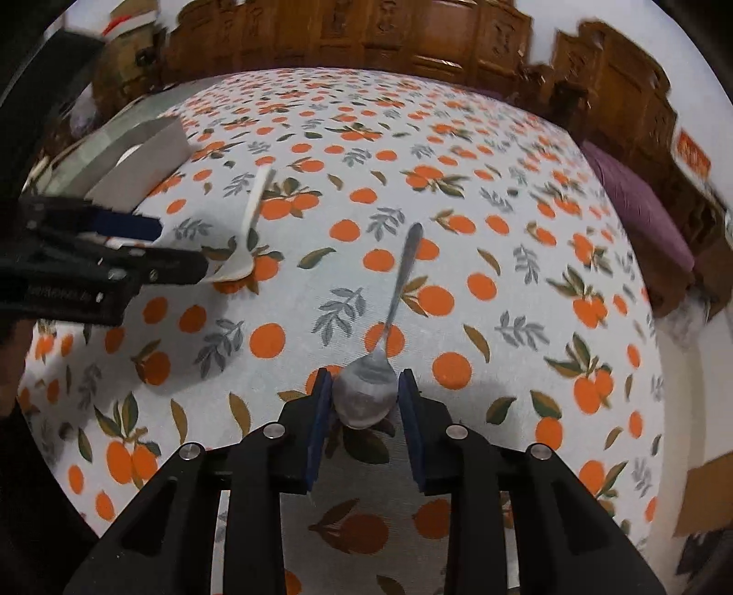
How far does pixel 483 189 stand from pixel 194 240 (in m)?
0.25

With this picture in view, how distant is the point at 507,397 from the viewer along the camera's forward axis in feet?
0.43

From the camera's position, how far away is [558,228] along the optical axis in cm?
21.0

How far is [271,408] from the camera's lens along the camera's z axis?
0.412ft

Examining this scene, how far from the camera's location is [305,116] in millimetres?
299

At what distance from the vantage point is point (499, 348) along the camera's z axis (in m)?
0.15

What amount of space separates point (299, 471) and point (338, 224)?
161mm

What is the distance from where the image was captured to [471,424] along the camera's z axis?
0.12m

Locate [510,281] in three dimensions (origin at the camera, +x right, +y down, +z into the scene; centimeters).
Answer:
(9.8, -1.8, 17.2)

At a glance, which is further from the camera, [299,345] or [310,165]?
[310,165]

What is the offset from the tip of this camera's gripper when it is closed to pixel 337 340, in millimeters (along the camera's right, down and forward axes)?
(-15, -20, 16)

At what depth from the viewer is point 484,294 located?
0.542ft

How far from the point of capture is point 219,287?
159 millimetres

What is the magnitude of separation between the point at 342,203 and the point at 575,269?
0.648 ft

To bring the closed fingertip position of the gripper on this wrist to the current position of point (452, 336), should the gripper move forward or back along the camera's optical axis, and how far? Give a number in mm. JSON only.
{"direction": "forward", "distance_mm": 21}

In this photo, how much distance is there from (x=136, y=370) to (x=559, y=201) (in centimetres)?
39.8

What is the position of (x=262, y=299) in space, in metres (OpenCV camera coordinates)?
(-0.059, -0.006, 0.156)

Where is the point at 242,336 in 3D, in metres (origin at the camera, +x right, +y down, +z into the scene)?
(-0.067, 0.015, 0.144)

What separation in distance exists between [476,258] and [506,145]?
240mm

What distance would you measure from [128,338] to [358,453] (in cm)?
16.0

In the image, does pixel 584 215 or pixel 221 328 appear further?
pixel 584 215

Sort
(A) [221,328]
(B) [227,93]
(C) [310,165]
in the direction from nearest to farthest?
(A) [221,328], (C) [310,165], (B) [227,93]

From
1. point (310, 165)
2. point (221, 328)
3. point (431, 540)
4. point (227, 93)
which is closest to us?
point (431, 540)

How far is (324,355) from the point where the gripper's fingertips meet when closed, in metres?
0.03

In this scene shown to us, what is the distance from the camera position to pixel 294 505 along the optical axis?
10.2 cm

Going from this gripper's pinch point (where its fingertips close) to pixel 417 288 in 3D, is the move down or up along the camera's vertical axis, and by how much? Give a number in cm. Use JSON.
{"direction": "up", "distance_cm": 4.9}
